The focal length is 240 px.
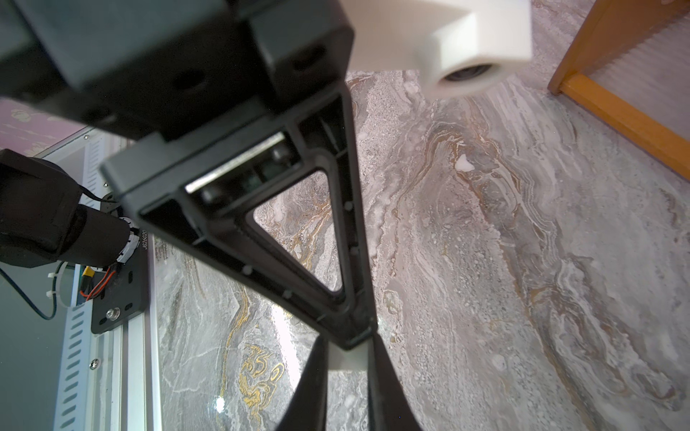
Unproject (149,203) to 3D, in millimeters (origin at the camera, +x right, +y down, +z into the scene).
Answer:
(-48, -2, 59)

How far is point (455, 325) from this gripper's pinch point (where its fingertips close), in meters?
0.157

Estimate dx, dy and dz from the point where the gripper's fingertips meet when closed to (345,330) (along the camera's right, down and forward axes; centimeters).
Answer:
(-0.1, -1.1, -0.9)

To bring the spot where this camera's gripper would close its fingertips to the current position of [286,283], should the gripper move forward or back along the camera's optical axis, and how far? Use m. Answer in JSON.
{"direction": "back", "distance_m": 0.018}

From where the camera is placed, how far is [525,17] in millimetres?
81

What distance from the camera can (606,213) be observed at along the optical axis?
0.217m

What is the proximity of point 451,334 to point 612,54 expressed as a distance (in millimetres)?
327

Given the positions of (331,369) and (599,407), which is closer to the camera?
(331,369)

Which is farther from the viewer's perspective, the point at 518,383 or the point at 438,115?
the point at 438,115

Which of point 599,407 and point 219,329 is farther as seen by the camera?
point 219,329

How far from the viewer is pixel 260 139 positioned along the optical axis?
0.203ft

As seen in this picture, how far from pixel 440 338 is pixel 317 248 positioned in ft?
0.471

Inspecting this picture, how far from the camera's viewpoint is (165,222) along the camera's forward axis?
6.3cm

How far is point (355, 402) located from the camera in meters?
0.207

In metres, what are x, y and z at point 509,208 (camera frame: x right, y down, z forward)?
(0.161, -0.002, 0.238)

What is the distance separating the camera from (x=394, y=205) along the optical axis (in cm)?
26.7

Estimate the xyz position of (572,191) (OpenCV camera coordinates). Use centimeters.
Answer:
(21.7, -1.7, 23.0)

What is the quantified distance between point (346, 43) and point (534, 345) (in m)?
0.248

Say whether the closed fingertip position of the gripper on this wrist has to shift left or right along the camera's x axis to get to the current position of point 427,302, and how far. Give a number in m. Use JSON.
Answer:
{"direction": "right", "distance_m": 0.076}

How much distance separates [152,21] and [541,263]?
0.917 ft

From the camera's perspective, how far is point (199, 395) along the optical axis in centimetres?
24.0

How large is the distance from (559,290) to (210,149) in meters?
0.269

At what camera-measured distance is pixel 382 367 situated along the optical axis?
7.5cm

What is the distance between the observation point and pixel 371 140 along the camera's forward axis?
12.06 inches

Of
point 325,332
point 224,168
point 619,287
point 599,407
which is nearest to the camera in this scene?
point 224,168

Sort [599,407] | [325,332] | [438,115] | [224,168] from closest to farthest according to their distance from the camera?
[224,168], [325,332], [599,407], [438,115]

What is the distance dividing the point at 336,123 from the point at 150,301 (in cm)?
35.0
